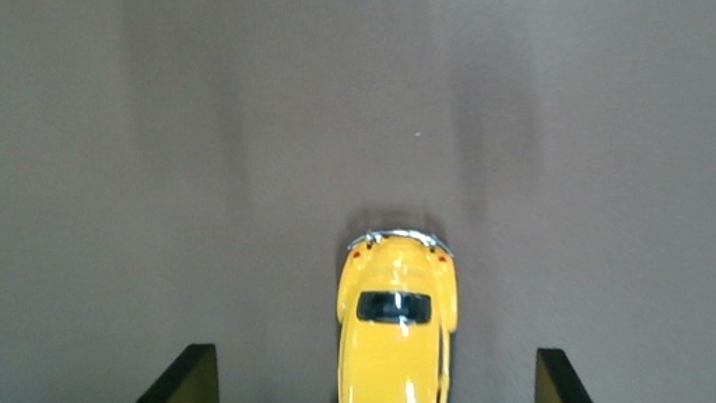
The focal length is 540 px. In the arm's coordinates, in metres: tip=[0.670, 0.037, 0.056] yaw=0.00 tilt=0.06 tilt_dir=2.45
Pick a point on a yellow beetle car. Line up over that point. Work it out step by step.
Yellow beetle car: pixel (396, 372)
Where the gripper would land: (387, 333)
Error right in the picture ~ 0.003 m
Error up in the picture ~ -0.013 m
Picture right, in the arm's axes = (cos(yaw), sin(yaw)) = (cos(0.00), sin(0.00)) = (1.000, 0.000)
Picture up, in the arm's axes = (-sin(yaw), cos(yaw)) = (0.000, 1.000)
Move = error right * picture right + error up * picture up = 0.003 * (1.000, 0.000) + (-0.013) * (0.000, 1.000) = (0.003, -0.013) m
Goal = tip + move = (0.670, 0.037) + (0.003, -0.013) = (0.673, 0.024) m
Distance to move = sqrt(0.003**2 + (-0.013)**2) = 0.013 m
Lined up to begin with (within 0.02 m)? 0.013 < 0.02, so yes
